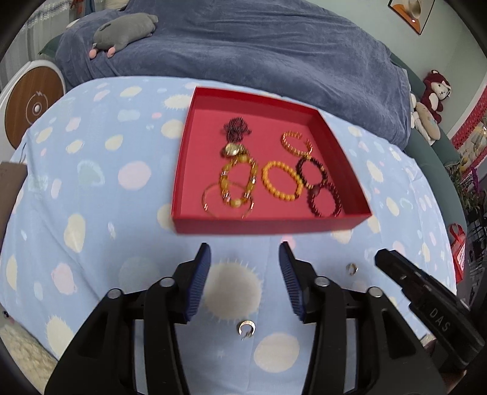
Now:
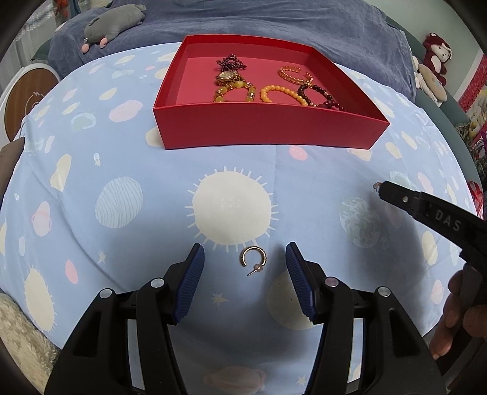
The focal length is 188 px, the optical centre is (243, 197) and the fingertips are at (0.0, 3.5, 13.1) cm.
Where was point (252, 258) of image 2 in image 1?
[245, 328]
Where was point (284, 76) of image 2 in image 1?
[285, 145]
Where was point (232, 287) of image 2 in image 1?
[230, 347]
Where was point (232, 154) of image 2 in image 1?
[234, 246]
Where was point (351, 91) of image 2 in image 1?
[345, 171]
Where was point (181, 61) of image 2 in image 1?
[191, 128]
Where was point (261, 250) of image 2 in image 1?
[252, 323]
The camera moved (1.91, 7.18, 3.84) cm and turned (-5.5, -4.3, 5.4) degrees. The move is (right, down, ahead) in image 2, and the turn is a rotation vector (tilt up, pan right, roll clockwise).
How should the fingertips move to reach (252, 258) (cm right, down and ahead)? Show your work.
Match in image 1: (245, 328)
Lens distortion: too large to triangulate
Estimated depth ≈ 12.6 cm
Right of the camera ≈ 0.6 cm
Down from the camera ≈ 4.3 cm
From the fingertips = (right, down, depth) - fingertips = (0.6, 4.3, 12.6) - (0.0, 3.5, 13.1) = (0.6, 0.8, -0.5) cm
Between the fingers? yes
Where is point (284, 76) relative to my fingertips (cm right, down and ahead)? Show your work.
Match in image 1: (285, 145)
Lens distortion: too large to triangulate
Estimated depth ≈ 25.0 cm
Right of the camera ≈ 6.4 cm
Down from the camera ≈ -19.4 cm
From the fingertips = (right, down, depth) - fingertips = (6.4, -19.4, 25.0) - (0.0, 3.5, 13.1) = (6.4, -22.9, 11.9) cm
Between the fingers? no
